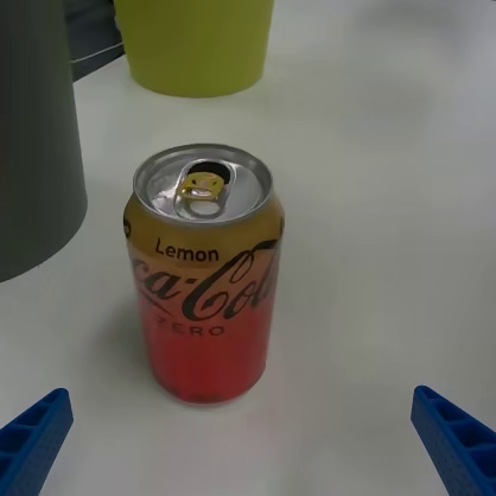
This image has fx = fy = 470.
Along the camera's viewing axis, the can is 0.176 m out.
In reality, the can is 0.061 m wide.
